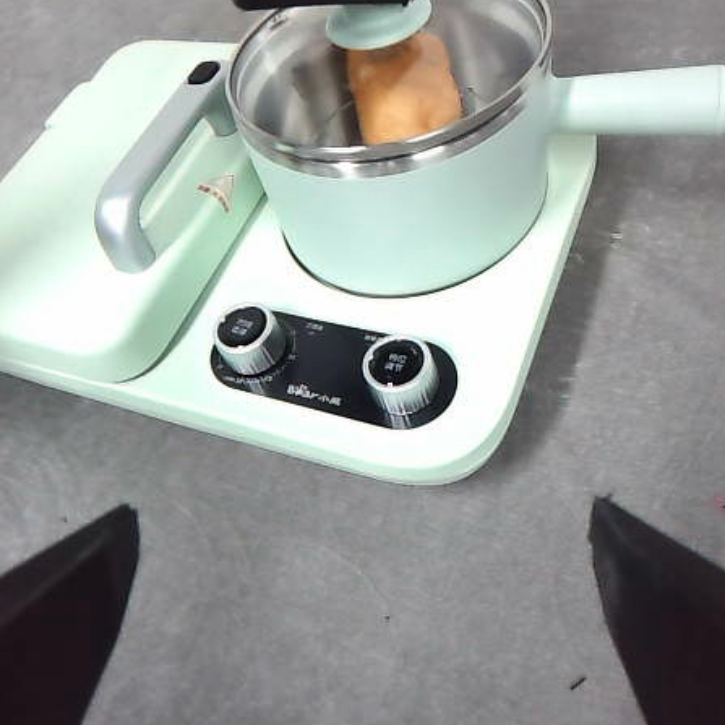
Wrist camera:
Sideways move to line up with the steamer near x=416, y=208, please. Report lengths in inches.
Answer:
right by 0.9 inches
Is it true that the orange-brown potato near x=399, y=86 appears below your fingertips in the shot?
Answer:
no
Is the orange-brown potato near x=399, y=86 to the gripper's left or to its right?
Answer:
right
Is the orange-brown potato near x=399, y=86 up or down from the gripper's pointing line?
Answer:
up
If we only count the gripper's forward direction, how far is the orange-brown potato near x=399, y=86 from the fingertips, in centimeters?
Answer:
26.5 centimeters
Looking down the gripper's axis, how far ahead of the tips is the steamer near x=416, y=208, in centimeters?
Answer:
22.6 centimeters
